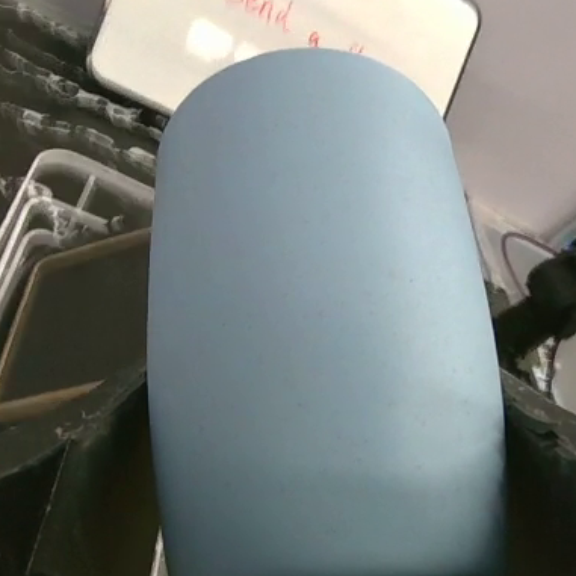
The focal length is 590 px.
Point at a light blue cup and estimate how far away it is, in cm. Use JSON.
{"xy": [328, 448], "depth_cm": 8.4}
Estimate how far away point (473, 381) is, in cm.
9.7
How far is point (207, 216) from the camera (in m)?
0.104
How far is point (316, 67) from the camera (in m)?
0.119
